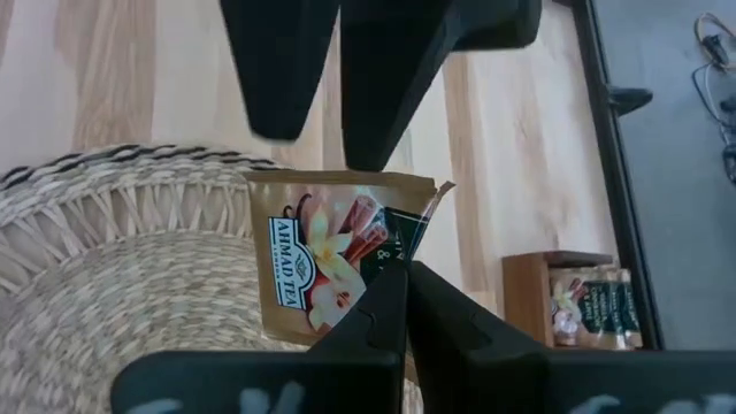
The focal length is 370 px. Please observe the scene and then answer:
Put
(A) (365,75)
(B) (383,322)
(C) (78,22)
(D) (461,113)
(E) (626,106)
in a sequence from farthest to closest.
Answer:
(E) (626,106) > (D) (461,113) > (C) (78,22) > (A) (365,75) > (B) (383,322)

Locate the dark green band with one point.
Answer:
(397, 255)

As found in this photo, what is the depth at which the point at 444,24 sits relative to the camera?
8.1 centimetres

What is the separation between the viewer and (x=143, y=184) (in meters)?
0.254

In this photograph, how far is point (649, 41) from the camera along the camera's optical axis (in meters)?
2.184

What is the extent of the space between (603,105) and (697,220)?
1.925 meters

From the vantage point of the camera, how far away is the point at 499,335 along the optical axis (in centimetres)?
6.3

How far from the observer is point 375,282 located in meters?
0.089

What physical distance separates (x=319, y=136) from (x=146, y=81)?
13.3cm

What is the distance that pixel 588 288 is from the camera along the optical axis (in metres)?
0.331

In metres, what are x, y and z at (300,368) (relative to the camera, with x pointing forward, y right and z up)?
(0.035, -0.006, -0.015)

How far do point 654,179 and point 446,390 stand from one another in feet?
7.260

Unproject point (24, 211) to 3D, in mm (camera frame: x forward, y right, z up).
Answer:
(226, -210, -1)

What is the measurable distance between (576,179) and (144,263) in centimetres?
44.0

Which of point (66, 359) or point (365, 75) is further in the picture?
point (66, 359)

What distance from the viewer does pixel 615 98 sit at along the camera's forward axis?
467mm

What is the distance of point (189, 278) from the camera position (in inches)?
9.94

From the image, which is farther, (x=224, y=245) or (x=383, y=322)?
(x=224, y=245)
